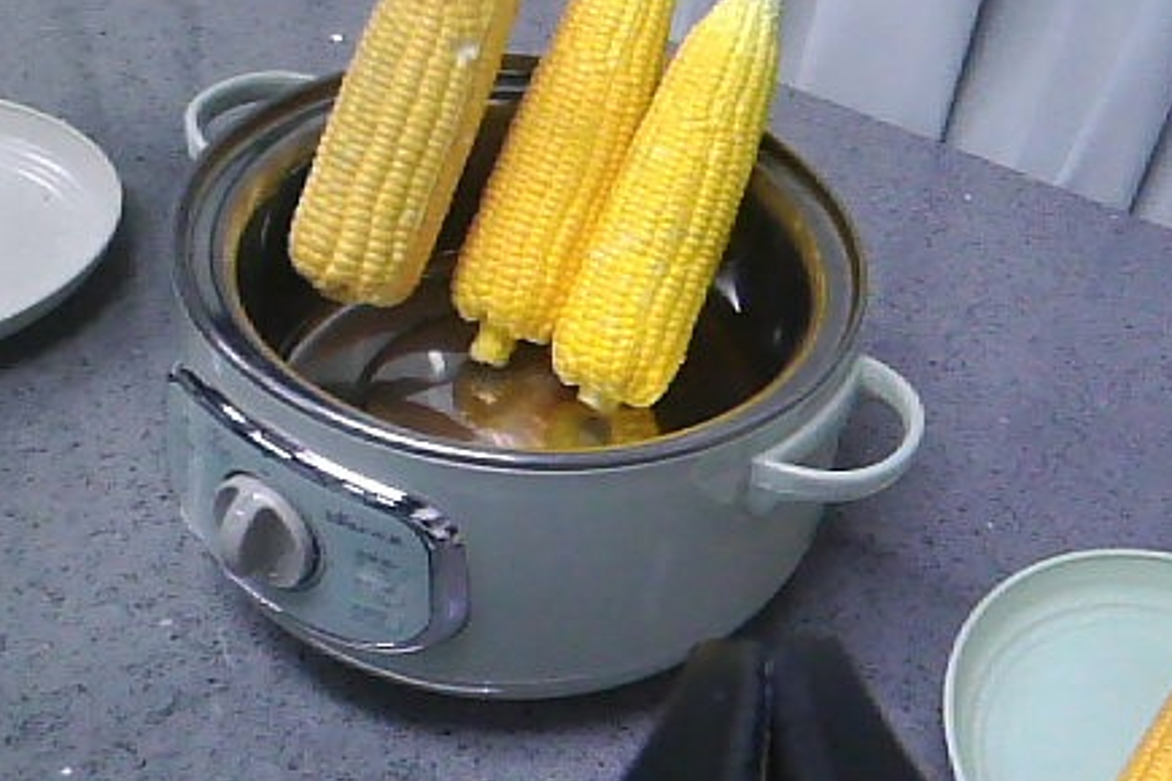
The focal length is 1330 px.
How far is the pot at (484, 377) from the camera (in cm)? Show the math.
True size ≈ 23.5 cm
Edge pixels: (171, 377), (901, 377)
Size in pixels = 901 - 171 = 730 px
Distance from the camera = focal length · true size / size in pixels = 1330 · 23.5 / 730 = 42.8 cm
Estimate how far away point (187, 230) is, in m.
0.440
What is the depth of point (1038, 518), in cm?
60.1
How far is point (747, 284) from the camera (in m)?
0.538
